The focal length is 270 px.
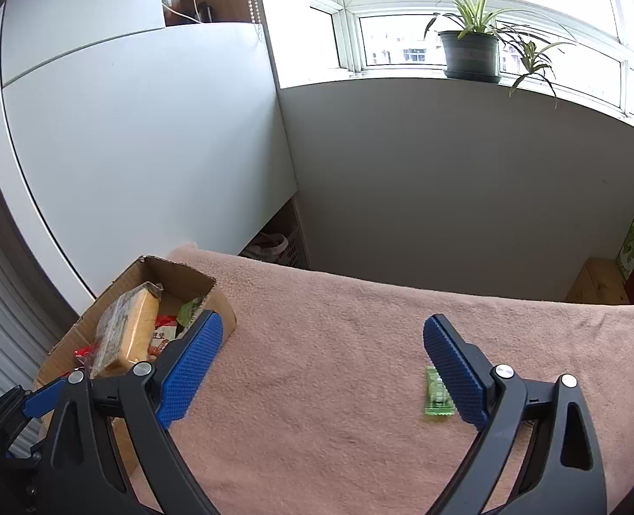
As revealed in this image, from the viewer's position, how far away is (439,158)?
0.558 meters

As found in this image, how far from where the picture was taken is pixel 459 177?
563mm

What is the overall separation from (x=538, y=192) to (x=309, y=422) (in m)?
0.701

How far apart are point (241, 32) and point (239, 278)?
563mm

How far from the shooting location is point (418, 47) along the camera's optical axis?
919mm

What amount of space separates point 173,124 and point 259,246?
0.488m

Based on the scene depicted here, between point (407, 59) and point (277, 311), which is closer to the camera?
point (277, 311)

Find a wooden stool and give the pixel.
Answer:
(595, 282)

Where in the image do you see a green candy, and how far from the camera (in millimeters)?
[438, 398], 178 millimeters

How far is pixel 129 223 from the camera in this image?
343 millimetres

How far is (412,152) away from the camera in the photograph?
58.1 cm

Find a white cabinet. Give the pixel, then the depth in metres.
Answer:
(148, 142), 0.339 metres

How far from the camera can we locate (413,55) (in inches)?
37.84

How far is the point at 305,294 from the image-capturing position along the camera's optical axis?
29.7 centimetres

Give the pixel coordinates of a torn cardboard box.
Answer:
[223, 309]

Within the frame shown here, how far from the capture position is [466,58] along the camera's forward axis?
38.5cm

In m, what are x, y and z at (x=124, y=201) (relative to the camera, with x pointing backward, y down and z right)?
(-0.327, -0.081, -0.301)

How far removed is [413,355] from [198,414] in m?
0.206

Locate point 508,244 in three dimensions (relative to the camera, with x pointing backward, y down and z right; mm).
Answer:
(-604, -29, 539)

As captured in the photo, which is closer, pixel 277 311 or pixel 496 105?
pixel 277 311

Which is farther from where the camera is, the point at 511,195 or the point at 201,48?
the point at 511,195
